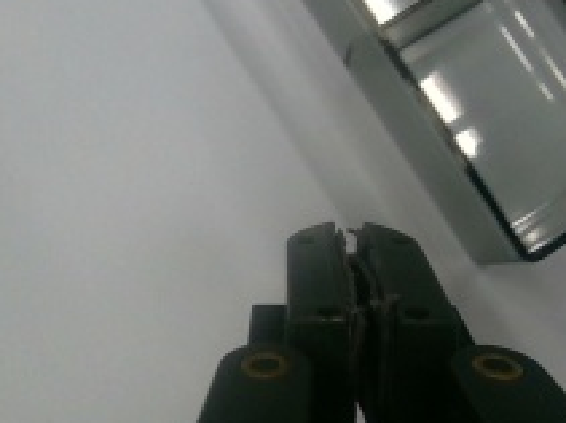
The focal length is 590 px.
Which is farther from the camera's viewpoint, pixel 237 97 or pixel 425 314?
pixel 237 97

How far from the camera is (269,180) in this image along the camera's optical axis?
0.16 metres

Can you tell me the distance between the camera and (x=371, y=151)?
16.4 cm

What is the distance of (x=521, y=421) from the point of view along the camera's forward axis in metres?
0.06

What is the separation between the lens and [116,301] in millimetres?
159

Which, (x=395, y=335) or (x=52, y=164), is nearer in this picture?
(x=395, y=335)

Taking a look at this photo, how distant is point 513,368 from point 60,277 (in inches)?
4.99

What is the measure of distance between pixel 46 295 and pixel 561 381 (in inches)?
5.63

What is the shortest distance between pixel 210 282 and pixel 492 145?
0.284 ft

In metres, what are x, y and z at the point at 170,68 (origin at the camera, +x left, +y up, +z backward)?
(0.032, 0.040, -0.168)

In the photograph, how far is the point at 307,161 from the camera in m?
0.16

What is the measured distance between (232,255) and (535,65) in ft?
0.33

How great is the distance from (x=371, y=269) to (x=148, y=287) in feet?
0.27

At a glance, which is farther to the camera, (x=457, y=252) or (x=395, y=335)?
(x=457, y=252)

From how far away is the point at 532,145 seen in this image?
163mm

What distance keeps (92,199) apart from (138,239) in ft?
0.06

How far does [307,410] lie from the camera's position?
64 mm

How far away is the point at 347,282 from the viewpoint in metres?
0.09

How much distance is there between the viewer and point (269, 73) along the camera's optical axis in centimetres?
16.8

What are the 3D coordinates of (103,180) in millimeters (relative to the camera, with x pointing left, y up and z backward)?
(50, 8, -164)

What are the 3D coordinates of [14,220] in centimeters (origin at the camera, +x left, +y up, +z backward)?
(7.4, -0.3, -16.2)
